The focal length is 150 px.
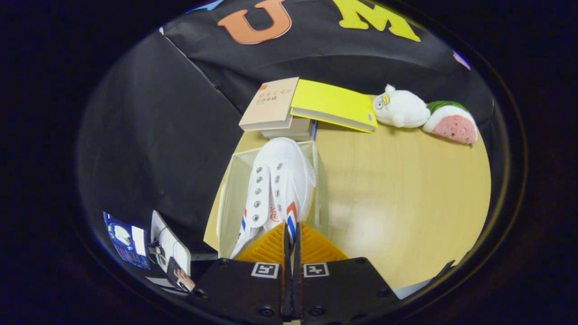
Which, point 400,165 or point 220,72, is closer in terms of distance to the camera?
point 400,165

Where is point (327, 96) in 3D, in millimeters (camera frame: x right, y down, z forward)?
(105, -243, 388)

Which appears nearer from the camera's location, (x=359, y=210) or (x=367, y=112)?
(x=359, y=210)

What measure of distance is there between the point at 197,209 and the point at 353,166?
3.175 ft

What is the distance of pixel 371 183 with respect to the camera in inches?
13.33

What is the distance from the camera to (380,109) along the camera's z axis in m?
0.341

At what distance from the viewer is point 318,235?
0.110 meters

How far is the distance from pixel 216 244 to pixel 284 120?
50.0cm

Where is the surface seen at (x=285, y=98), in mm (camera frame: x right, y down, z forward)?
(-24, -244, 413)

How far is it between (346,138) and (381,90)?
33.4 centimetres

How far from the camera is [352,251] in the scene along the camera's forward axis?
0.269m

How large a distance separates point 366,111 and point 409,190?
291 mm

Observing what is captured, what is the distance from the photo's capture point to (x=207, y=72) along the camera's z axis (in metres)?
0.490

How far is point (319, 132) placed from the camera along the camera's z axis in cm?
46.9

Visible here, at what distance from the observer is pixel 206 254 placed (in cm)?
69.9

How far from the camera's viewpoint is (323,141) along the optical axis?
0.448 meters

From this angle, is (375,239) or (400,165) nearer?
(375,239)
